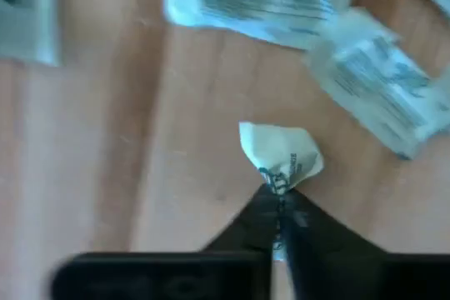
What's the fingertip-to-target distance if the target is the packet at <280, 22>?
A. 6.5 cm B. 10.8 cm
A
